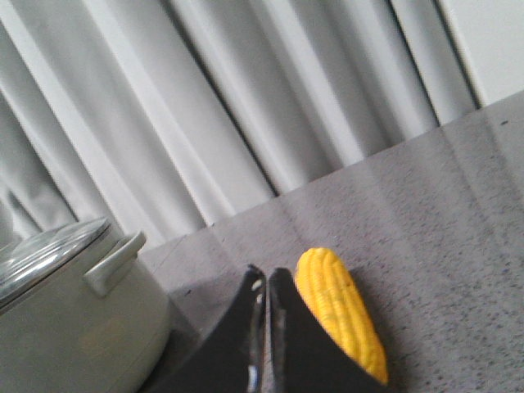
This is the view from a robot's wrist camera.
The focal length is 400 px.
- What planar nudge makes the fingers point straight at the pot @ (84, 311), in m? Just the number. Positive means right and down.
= [-0.142, +0.135]
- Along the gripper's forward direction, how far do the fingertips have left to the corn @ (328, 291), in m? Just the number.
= 0.130
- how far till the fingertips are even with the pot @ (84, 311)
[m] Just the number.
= 0.171
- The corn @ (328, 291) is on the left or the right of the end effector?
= right
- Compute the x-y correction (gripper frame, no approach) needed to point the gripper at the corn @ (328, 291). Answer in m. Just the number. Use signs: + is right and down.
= [+0.044, +0.090]
